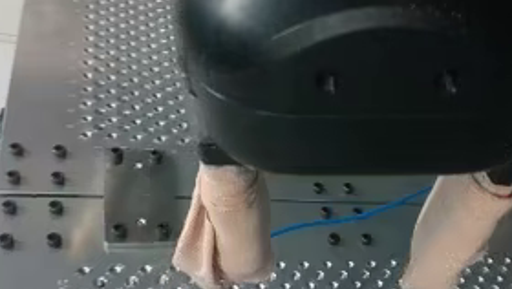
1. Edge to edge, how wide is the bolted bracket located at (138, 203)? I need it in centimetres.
The estimated width of the bolted bracket located at (138, 203) is 5.0 centimetres.
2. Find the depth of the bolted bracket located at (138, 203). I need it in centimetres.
In this image, the depth of the bolted bracket located at (138, 203) is roughly 42.5 centimetres.
